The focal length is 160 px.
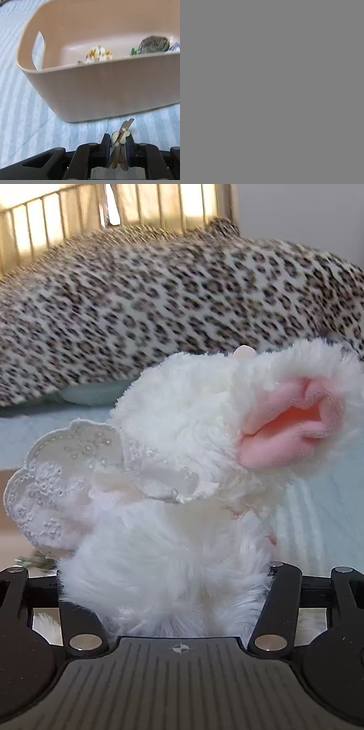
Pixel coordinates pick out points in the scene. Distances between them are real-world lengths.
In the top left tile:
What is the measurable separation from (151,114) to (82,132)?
102 mm

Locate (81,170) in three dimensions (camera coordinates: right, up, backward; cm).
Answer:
(-0.5, -3.9, -6.8)

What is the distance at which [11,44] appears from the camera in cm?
35.9

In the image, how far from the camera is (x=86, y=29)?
0.992 ft

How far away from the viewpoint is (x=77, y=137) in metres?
0.207

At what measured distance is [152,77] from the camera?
0.140 m

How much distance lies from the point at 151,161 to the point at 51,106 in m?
0.137

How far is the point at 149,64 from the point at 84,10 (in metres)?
0.206

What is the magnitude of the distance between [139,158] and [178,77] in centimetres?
10.6

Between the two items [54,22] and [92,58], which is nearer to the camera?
[92,58]

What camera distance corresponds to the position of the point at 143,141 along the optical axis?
190mm

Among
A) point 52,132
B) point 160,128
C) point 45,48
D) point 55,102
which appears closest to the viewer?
point 55,102

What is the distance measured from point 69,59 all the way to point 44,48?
6.9 cm

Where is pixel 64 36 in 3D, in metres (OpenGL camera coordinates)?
(-0.054, 0.109, -0.305)

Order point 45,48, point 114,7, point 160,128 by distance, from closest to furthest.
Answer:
point 160,128 → point 45,48 → point 114,7

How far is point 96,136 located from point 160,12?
0.910 ft

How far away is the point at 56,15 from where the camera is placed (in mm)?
265

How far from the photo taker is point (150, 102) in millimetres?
186

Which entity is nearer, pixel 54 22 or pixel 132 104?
pixel 132 104

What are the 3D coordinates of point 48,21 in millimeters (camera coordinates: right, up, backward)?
(-78, 123, -256)

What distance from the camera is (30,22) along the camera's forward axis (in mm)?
200

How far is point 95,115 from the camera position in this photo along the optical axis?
0.197 metres
